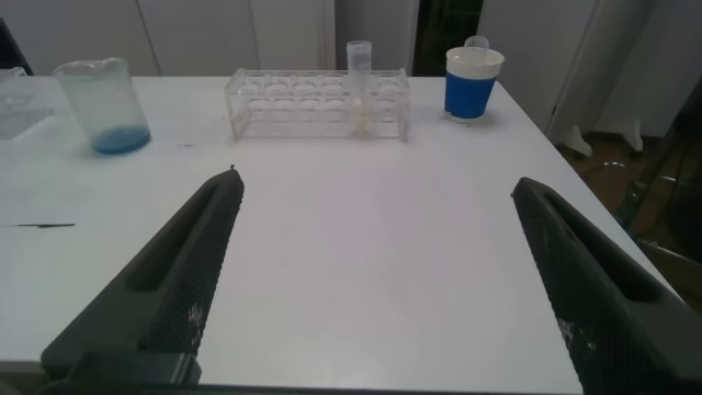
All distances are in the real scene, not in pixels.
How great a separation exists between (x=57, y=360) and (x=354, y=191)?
348 millimetres

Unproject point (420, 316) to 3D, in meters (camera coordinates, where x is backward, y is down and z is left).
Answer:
(-0.281, 0.091, -0.057)

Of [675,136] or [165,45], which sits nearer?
[675,136]

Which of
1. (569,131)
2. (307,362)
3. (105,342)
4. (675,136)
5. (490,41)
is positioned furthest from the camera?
(569,131)

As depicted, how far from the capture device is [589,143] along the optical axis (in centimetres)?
178.6

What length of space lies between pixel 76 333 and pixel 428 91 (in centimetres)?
62.6

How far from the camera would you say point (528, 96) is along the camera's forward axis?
1557mm

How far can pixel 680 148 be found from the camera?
921 millimetres

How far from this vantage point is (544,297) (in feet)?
0.957

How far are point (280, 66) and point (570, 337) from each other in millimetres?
1354

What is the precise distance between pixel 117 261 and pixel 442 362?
0.970ft

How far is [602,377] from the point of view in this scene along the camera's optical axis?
0.076 meters

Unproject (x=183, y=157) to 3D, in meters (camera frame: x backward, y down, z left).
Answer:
(-0.460, -0.057, 0.213)

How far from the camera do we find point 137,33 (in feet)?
4.298

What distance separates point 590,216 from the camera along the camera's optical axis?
1.199 ft

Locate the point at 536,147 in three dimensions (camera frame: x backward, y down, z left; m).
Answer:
(-0.472, -0.072, -0.251)

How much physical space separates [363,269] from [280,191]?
14.4 cm

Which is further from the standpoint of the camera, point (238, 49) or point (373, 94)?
point (238, 49)

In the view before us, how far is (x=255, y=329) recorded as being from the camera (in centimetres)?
27.4

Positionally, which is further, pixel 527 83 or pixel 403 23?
pixel 527 83

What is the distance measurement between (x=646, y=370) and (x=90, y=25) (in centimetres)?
166.7

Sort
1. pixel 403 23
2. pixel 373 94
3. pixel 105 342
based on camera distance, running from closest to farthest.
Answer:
pixel 105 342 → pixel 373 94 → pixel 403 23

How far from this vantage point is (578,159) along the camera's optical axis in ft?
5.520
